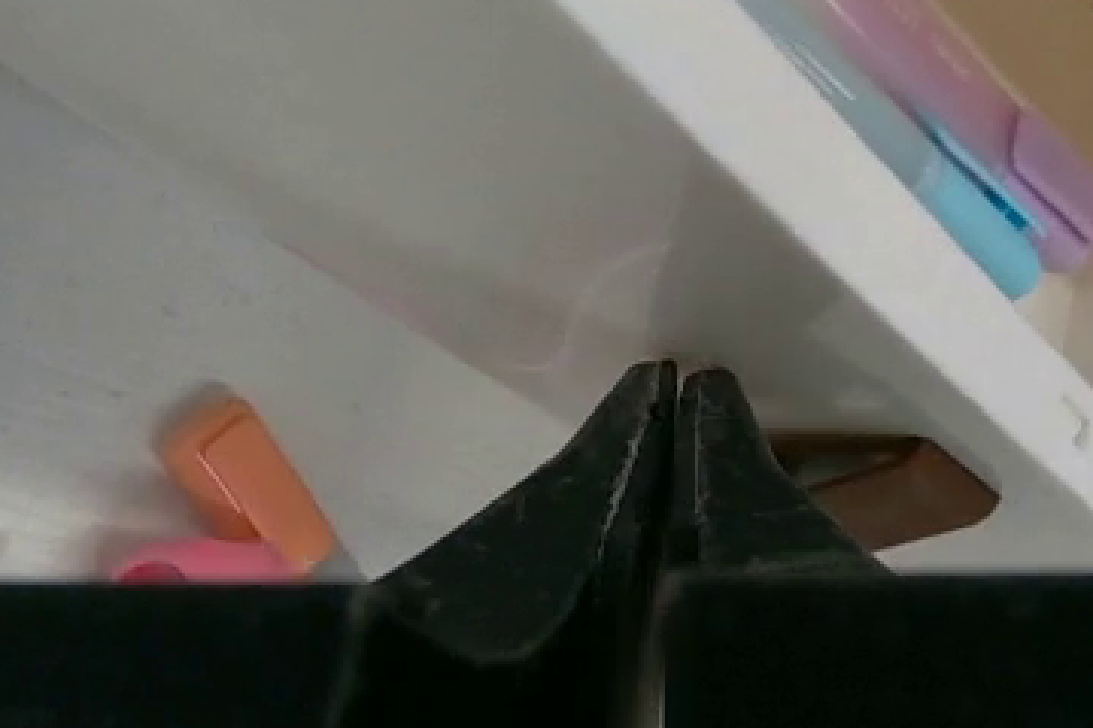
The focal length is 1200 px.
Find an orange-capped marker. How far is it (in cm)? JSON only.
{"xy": [223, 456], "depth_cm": 27.9}
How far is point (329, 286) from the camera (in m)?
0.322
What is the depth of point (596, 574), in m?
0.086
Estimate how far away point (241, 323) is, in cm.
30.3
